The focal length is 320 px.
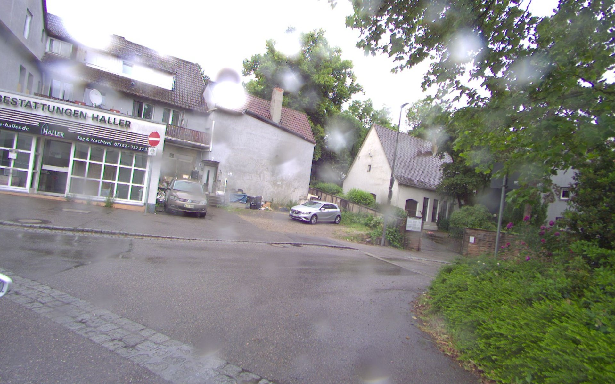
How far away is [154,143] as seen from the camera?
1235cm

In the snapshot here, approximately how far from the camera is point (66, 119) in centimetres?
1258

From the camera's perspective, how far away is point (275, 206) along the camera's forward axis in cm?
2655

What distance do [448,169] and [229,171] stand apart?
65.5 ft

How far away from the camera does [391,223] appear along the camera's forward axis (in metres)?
19.9

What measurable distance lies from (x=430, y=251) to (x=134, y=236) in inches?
691

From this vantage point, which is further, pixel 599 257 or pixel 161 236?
pixel 161 236

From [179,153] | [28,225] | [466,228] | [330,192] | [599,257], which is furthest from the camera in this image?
[330,192]

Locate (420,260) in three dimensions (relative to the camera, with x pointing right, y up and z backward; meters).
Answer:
(5.50, -2.82, -15.61)

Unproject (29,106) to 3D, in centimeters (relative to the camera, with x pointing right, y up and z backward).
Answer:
(-1057, 342, -1196)

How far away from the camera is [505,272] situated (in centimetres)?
457

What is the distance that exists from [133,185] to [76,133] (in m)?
2.81

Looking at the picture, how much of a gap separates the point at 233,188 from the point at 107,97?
10.4 meters

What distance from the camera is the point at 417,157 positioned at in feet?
115

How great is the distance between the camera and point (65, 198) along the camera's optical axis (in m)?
12.3

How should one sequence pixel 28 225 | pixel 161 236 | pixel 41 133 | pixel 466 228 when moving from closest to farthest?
pixel 28 225 < pixel 161 236 < pixel 41 133 < pixel 466 228

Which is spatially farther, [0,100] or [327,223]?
[327,223]

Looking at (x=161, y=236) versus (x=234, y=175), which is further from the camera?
(x=234, y=175)

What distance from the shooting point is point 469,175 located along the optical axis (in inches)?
1098

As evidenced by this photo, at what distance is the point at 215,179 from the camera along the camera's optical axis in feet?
85.0

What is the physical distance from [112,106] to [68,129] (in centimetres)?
1092

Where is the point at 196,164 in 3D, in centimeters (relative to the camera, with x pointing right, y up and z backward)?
(-895, 276, -2506)

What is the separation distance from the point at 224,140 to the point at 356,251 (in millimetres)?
15414
